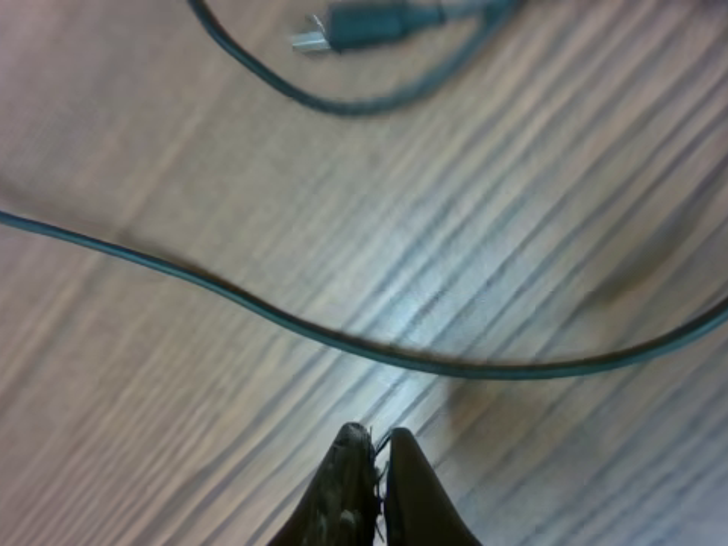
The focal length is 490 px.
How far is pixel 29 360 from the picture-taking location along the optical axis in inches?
8.21

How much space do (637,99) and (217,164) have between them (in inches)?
5.46

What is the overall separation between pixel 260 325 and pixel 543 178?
0.345ft

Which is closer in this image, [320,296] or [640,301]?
[640,301]

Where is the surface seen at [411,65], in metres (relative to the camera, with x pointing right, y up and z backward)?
(0.016, 0.067, -0.157)

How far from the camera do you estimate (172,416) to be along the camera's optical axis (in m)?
0.185

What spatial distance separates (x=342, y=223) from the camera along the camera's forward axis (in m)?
0.164

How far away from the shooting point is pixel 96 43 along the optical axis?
0.201 meters

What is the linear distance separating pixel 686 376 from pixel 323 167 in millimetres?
126

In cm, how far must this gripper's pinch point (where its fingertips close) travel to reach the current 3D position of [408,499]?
2.9

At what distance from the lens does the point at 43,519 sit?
20.4cm

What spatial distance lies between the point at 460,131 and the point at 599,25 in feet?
0.162

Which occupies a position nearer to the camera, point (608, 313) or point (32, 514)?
point (608, 313)

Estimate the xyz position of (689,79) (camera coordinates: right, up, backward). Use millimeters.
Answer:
(90, 54, -131)

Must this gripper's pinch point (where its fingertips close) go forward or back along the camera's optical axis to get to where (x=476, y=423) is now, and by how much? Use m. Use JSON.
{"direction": "forward", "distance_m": 0.053}

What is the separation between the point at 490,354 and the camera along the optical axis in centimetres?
14.7

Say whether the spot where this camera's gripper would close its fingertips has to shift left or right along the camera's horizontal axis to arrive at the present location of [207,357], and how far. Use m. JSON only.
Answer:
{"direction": "left", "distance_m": 0.060}

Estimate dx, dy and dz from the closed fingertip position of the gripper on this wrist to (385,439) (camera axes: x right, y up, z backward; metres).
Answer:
(0.003, -0.019, -0.062)

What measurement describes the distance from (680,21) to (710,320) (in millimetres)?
83

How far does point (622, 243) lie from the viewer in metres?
0.136

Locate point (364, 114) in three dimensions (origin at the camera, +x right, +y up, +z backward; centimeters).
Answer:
(0.0, 5.2, -16.2)

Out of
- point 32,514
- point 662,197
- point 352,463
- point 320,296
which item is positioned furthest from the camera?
point 32,514

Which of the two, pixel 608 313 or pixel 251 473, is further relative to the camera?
pixel 251 473

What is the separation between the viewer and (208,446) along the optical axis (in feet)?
0.588

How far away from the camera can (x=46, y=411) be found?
0.205 m

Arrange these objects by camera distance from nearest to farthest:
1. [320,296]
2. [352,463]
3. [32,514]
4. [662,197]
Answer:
[352,463] → [662,197] → [320,296] → [32,514]

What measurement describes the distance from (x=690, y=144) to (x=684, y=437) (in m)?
0.080
